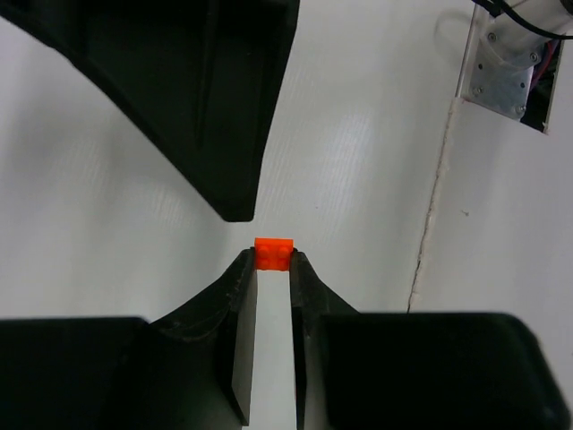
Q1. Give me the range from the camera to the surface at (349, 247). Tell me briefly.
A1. Close to 349 mm.

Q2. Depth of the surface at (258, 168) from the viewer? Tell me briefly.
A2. 135 mm, roughly.

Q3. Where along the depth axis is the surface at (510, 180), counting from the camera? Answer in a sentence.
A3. The surface at (510, 180) sits about 395 mm away.

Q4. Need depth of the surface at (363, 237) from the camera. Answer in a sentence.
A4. Its depth is about 352 mm.

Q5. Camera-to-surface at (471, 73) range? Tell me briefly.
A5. About 386 mm.

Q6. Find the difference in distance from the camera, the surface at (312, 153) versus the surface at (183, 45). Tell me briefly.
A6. by 233 mm

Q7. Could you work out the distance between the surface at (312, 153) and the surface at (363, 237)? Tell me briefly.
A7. approx 98 mm

